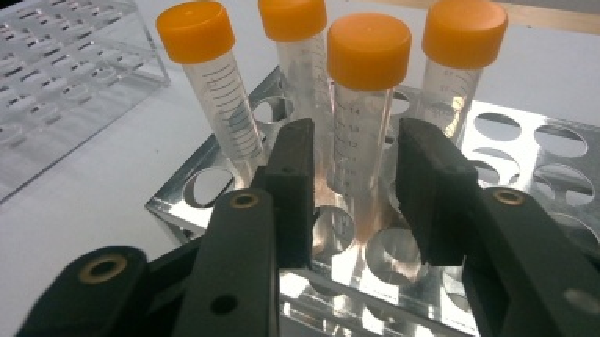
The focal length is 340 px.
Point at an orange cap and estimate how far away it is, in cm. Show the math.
Pixel: (195, 28)
Edge pixels: (165, 42), (229, 21)
Size in the image = √((229 − 165)² + (42 − 21)²) = 67 px
Actual size ≈ 1.9 cm
Depth = focal length × actual size ÷ size in the image = 340 × 1.9 ÷ 67 = 9.6 cm
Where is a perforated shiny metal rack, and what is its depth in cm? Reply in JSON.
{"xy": [367, 293], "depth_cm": 9.7}
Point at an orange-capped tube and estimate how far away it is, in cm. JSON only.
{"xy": [367, 36], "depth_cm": 7.3}
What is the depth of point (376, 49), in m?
0.076
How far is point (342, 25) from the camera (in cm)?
7.3
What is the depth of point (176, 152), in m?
0.241
